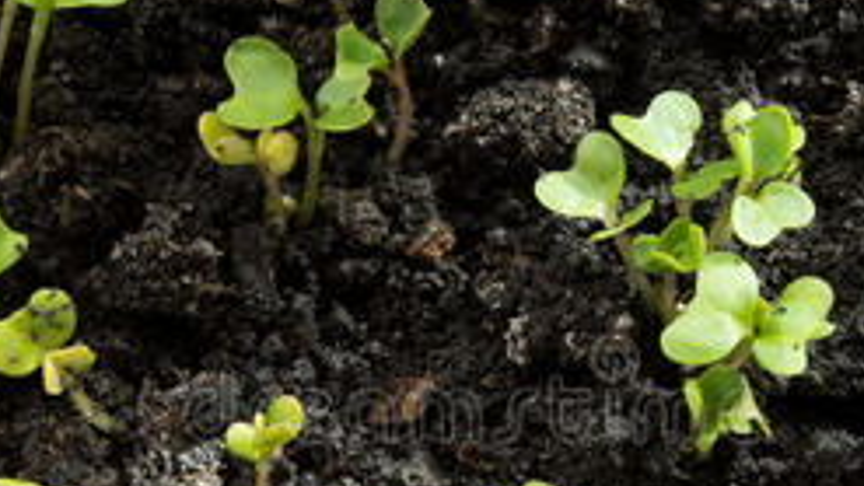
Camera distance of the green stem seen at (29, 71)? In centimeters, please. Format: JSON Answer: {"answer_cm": 34.0}
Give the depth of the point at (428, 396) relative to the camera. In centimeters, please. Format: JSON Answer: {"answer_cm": 33.2}
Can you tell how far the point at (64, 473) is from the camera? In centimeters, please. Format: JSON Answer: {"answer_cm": 32.4}
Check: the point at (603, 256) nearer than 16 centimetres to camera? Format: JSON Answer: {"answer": false}
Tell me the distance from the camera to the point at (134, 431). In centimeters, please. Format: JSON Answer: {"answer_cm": 33.0}
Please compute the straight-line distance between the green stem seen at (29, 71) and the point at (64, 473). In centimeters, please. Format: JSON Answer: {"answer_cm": 6.0}
